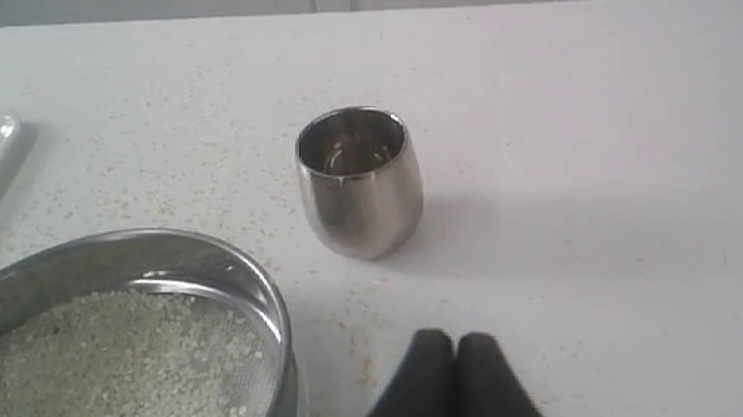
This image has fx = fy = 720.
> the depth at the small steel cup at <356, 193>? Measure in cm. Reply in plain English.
Relative to the camera, the small steel cup at <356, 193> sits at a depth of 40.7cm.
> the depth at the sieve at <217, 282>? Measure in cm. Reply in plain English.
Relative to the camera, the sieve at <217, 282> sits at a depth of 43.4cm.
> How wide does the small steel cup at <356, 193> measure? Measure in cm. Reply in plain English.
The small steel cup at <356, 193> is roughly 6.9cm across.
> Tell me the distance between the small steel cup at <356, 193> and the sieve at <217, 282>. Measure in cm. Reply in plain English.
Going straight from the small steel cup at <356, 193> to the sieve at <217, 282> covers 10.4cm.
